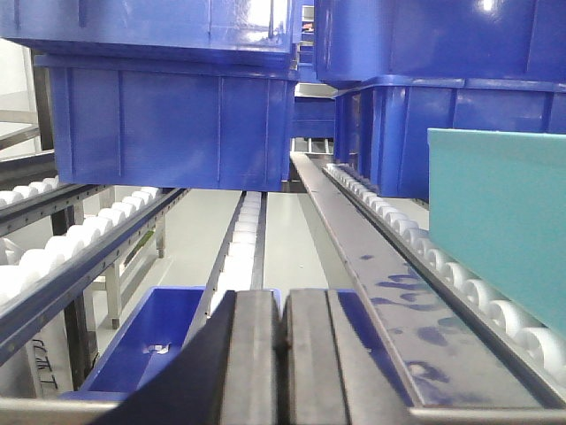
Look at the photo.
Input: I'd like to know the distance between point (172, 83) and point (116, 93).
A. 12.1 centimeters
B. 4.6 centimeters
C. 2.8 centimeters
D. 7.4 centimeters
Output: D
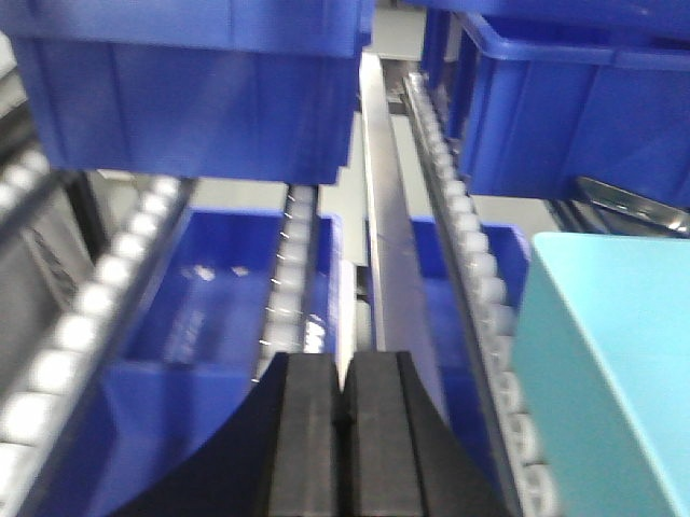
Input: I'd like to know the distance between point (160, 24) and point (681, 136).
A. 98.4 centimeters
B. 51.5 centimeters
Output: B
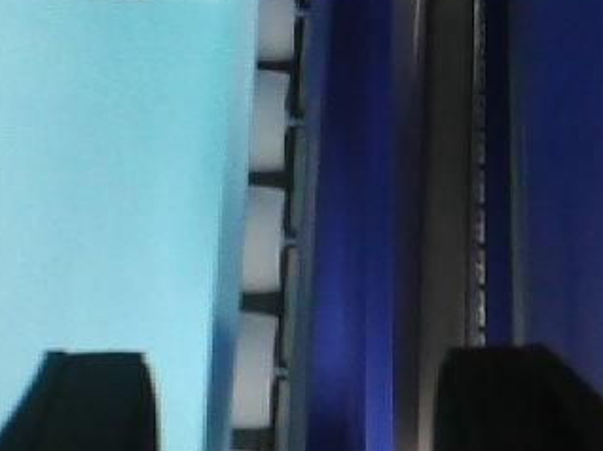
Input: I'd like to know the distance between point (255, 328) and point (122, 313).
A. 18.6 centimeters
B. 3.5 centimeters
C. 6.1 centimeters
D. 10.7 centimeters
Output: B
